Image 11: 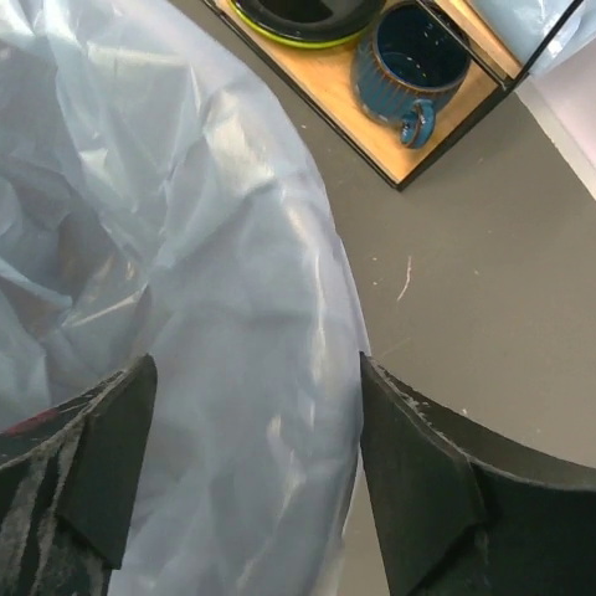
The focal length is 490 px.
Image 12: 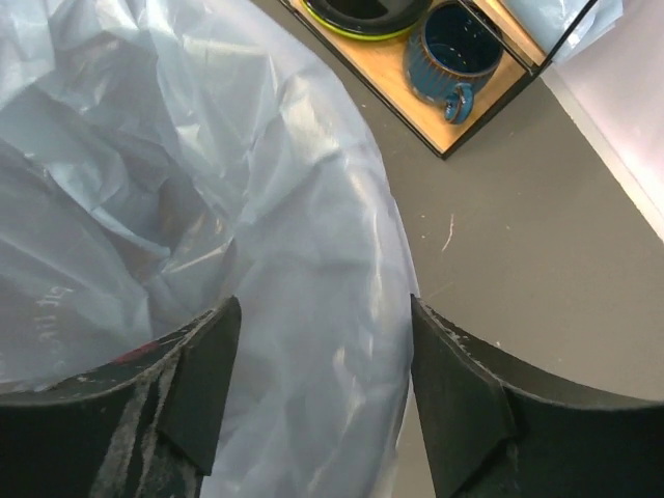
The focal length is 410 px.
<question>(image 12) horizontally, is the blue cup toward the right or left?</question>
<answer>right</answer>
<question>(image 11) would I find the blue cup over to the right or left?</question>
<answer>right</answer>
